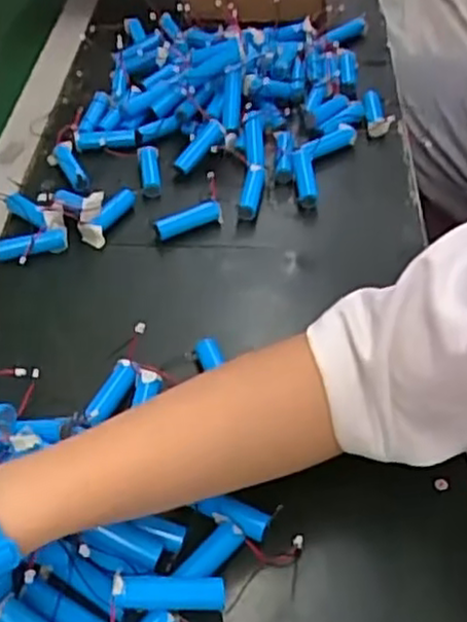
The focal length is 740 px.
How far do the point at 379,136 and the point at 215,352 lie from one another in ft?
0.869

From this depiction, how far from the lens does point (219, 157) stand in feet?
1.922

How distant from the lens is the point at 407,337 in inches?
13.04

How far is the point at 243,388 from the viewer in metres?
0.344

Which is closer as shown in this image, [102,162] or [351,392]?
[351,392]

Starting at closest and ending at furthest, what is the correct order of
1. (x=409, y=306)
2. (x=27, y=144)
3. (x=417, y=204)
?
(x=409, y=306) < (x=417, y=204) < (x=27, y=144)

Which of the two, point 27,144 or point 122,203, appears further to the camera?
point 27,144

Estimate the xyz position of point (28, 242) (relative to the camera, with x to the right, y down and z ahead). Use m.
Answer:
(-0.144, -0.048, 0.511)

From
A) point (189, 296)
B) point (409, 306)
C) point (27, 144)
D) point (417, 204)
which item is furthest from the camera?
point (27, 144)

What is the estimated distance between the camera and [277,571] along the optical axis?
36.3 centimetres

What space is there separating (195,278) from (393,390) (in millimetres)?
210

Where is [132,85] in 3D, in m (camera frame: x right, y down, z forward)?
(-0.088, -0.193, 0.642)

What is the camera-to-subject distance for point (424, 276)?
331 mm

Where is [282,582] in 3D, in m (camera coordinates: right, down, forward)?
(0.024, 0.134, 0.364)

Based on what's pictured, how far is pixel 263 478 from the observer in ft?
1.171

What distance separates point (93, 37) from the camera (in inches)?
28.28

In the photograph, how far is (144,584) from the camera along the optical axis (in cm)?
32.8

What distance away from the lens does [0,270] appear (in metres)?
0.516

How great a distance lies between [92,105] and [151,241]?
14.5 cm

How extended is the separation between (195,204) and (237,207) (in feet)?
0.109

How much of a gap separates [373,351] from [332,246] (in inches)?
7.89

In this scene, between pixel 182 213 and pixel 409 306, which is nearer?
pixel 409 306

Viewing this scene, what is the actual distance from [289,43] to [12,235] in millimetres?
319
